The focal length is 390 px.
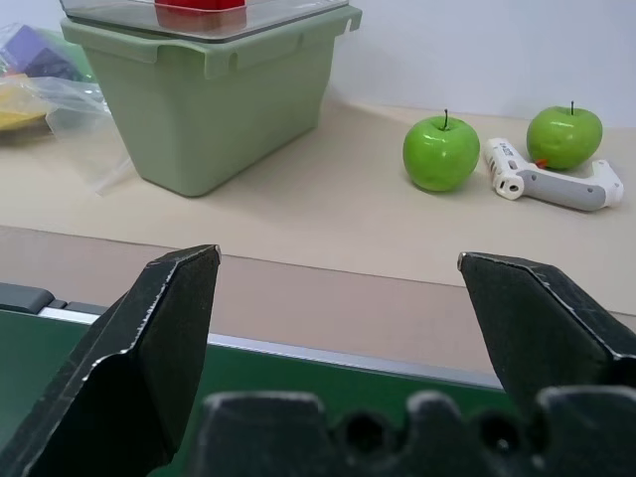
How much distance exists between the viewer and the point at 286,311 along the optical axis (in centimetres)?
24.9

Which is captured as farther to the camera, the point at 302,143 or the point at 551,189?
the point at 302,143

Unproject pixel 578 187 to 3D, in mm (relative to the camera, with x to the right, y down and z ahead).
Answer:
(232, -45, 339)

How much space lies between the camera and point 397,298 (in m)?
0.26

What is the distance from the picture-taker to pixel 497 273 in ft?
0.28

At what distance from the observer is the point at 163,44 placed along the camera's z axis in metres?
0.26

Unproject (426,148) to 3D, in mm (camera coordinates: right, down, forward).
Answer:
(100, -80, 346)

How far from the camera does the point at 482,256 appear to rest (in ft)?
0.31

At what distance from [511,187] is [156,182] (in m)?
0.34

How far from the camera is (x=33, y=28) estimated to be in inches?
21.31

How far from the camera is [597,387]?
6.0cm

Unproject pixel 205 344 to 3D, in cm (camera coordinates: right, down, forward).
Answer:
(-2.4, 2.4, 8.8)

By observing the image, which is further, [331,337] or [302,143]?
[302,143]

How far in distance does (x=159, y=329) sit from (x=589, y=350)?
69mm

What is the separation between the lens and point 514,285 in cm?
7.9

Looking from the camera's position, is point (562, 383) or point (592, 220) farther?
point (592, 220)

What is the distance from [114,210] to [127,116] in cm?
8.4

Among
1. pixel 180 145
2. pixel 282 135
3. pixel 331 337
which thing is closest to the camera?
pixel 331 337

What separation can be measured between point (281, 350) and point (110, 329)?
95 mm

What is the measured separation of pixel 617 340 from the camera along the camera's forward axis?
0.197ft

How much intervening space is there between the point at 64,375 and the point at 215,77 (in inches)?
10.97

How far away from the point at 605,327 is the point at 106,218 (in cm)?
36.4

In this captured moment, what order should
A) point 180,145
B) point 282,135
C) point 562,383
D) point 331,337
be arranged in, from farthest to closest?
point 282,135 > point 180,145 > point 331,337 > point 562,383
